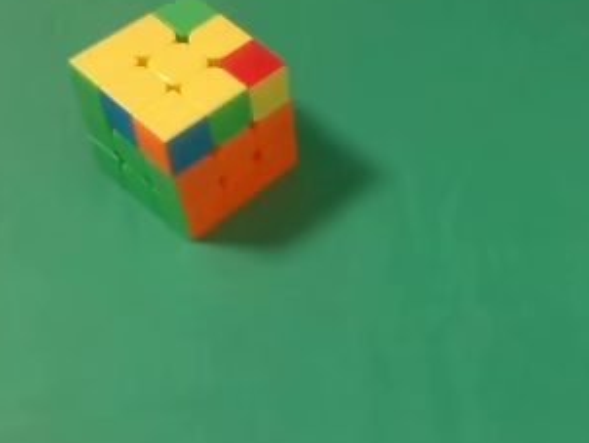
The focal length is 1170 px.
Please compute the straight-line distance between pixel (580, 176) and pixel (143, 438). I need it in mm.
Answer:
196
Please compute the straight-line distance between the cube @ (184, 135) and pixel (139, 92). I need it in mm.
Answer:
24
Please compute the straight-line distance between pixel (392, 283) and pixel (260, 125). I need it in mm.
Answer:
76
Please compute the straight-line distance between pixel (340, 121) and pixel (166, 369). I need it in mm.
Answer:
133
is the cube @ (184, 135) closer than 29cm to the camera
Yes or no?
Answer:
No
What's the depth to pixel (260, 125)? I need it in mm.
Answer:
439
